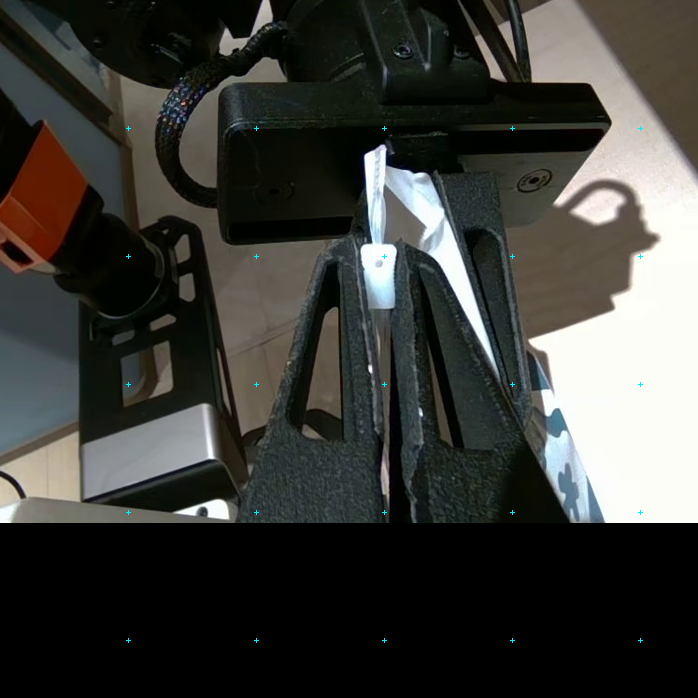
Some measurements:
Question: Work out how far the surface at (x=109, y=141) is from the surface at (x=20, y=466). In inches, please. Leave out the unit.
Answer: 39.4

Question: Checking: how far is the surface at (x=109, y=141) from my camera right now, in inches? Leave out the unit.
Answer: 74.4

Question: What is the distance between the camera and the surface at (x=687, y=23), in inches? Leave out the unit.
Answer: 14.3

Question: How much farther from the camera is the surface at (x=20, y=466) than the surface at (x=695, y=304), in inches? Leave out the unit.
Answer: 48.1

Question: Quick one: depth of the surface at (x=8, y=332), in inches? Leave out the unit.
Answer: 44.2

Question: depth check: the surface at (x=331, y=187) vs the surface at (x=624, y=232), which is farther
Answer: surface at (x=624, y=232)

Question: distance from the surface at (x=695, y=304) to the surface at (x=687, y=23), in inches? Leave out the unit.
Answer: 7.1

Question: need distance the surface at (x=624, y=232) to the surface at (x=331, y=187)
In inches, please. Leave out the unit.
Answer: 8.4

